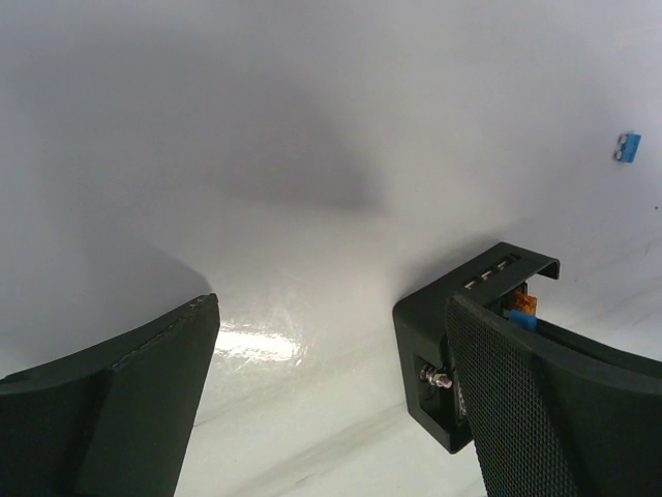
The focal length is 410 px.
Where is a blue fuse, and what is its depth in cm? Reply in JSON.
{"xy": [628, 140], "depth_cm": 26.7}
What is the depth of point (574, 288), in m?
0.296
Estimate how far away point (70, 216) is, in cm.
12.0
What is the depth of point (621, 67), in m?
0.241
